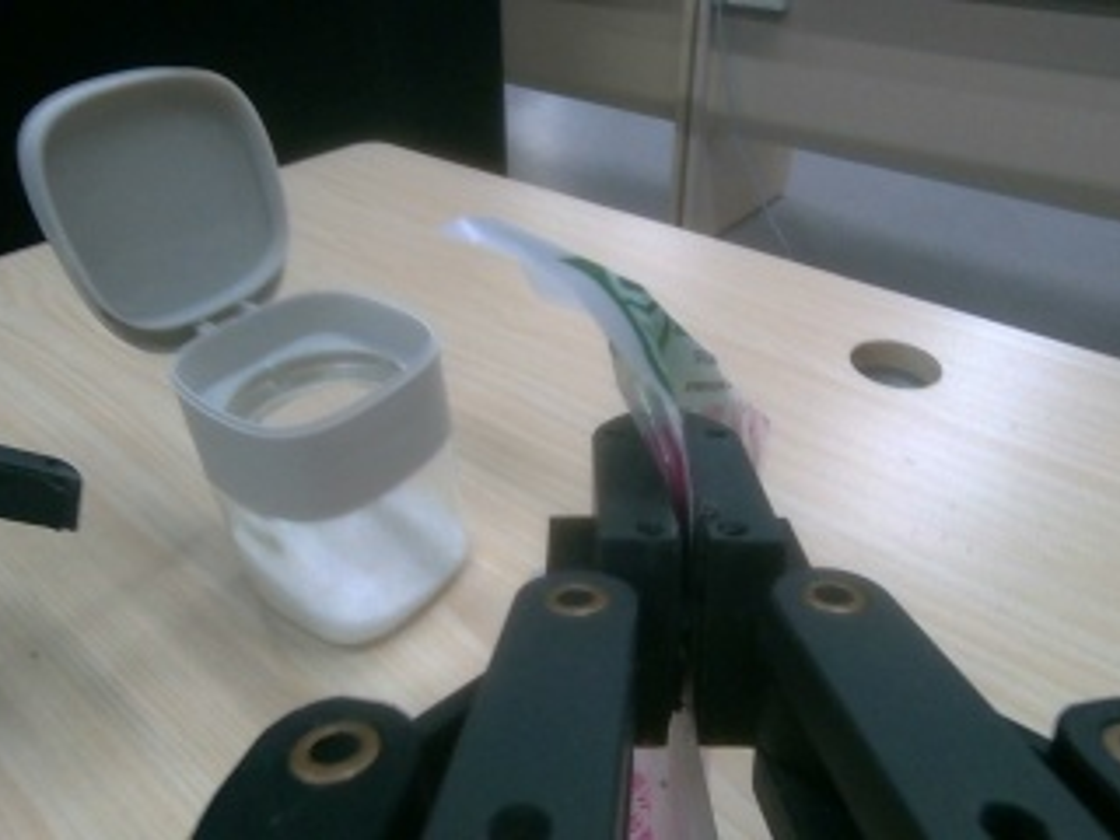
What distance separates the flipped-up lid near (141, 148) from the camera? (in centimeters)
The depth is 23.1 centimeters.

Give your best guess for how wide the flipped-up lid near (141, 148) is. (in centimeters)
About 7.8 centimeters, judging by the image.

